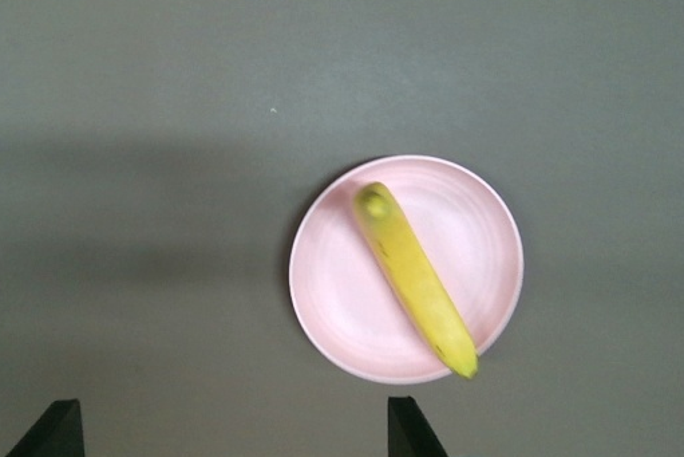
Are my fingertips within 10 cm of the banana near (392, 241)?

No

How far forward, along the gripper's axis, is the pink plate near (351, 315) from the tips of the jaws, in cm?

28.5 cm along the approach axis.

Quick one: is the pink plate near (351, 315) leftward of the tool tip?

No

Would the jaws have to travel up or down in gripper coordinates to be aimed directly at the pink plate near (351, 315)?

You'd move down.

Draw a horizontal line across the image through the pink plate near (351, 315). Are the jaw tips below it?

Yes.

